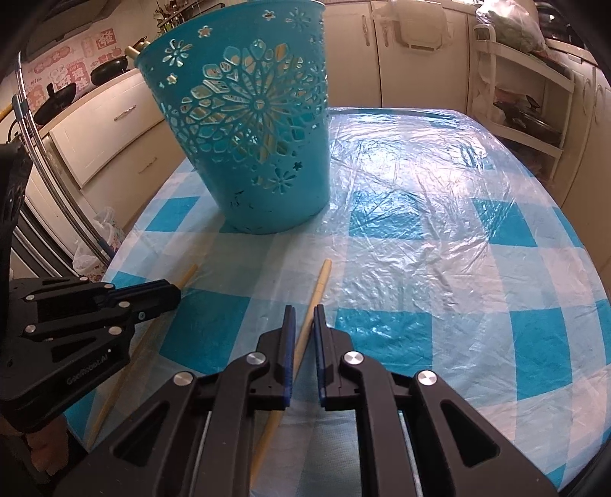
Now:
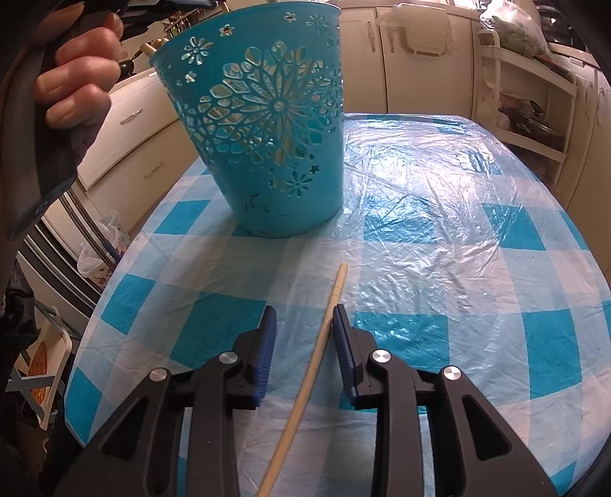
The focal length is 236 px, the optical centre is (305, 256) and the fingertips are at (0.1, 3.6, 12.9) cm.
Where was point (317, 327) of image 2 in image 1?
[300, 323]
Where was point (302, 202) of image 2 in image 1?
[286, 198]
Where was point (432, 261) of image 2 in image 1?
[418, 257]
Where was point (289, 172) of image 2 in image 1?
[272, 169]
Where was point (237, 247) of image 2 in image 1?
[224, 244]
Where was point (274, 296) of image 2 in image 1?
[259, 292]
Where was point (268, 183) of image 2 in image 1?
[251, 180]
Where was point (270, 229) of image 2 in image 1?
[255, 225]
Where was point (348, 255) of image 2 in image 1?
[332, 251]
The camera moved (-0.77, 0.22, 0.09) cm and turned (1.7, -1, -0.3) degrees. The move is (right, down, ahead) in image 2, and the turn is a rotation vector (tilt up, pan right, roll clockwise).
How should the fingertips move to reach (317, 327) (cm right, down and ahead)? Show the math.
Match in image 1: (300, 323)
Lens distortion: too large to triangulate
Estimated depth ≈ 12.7 cm
Right of the camera ≈ 0.7 cm
Down from the camera ≈ 4.0 cm
From the fingertips = (right, down, depth) - fingertips = (0.7, 4.0, 12.7) - (0.1, 3.6, 12.9) = (0.6, 0.4, -0.2) cm
Between the fingers? yes
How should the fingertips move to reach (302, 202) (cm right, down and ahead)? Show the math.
Match in image 1: (286, 198)
Lens distortion: small
Without the rotation = (286, 198) rotated by (-1.7, 1, 0.3) degrees = (291, 205)
Disparity in x = 291 - 302 = -11 px
Pixels from centre = 291 - 305 = -14 px
Depth = (focal length * move right - pixels from centre * move ahead) / disparity = (236 * (-0.77) - (-14) * 0.09) / (-11) = (-181.72 - (-1.26)) / (-11) = -180.46 / (-11) = 16.4 cm
Right of the camera = (x - centre x) * depth / focal length = (302 - 305) * 16.4 / 236 = -0.2 cm
Down from the camera = (y - centre y) * depth / focal length = (202 - 256) * 16.4 / 236 = -3.8 cm
From the fingertips = (right, down, depth) - fingertips = (-0.2, -3.8, 16.4) - (0.1, 3.6, 12.9) = (-0.3, -7.4, 3.5) cm
Between the fingers? no
